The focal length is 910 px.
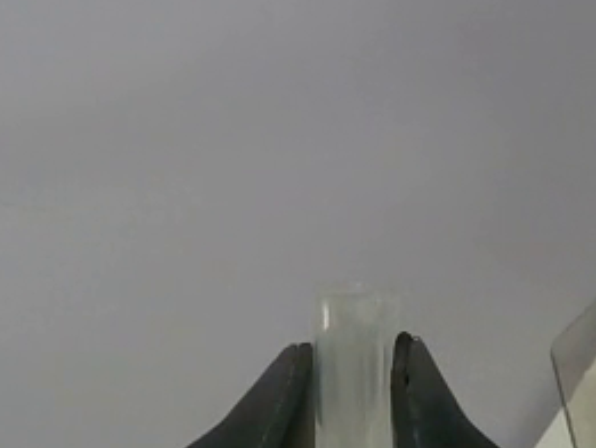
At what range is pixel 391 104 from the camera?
618 mm

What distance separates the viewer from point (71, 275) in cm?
60.6

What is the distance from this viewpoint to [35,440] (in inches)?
24.48

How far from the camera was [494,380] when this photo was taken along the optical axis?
0.664 m

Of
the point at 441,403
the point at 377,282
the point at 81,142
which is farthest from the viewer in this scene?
the point at 377,282

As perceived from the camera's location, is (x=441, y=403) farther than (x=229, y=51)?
No

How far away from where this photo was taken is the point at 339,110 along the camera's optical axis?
0.614 metres

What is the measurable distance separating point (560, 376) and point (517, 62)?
0.219 m

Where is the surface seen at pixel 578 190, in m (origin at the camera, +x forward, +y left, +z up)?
(0.649, -0.207, 0.025)

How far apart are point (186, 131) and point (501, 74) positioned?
22.1 centimetres

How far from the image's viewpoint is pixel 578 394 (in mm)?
617

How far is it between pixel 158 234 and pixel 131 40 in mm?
126

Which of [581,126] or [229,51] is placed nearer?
[229,51]

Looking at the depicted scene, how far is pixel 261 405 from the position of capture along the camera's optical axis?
11.4 centimetres

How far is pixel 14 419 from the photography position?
616 mm

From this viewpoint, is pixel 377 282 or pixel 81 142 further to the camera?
pixel 377 282

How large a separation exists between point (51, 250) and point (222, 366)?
0.138m

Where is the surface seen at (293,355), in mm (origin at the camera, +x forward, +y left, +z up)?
(139, 1, -20)

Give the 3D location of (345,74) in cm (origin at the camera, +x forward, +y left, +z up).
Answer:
(61.1, -3.3, 10.1)

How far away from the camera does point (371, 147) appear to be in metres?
0.621

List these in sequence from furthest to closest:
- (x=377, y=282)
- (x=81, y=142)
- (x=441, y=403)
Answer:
(x=377, y=282), (x=81, y=142), (x=441, y=403)

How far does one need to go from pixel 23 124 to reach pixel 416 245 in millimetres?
272

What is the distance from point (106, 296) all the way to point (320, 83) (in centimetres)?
20.1
